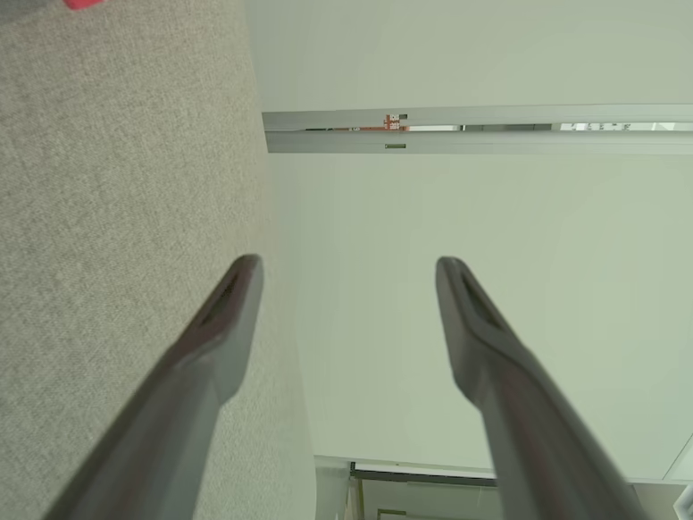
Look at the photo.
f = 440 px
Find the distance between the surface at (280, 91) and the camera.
69.5 cm

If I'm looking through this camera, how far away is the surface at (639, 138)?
65.0 cm

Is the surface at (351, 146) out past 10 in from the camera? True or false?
True

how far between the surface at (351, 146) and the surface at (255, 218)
44.4 cm

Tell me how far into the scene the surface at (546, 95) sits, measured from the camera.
64.8 cm

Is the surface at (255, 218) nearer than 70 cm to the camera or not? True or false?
True

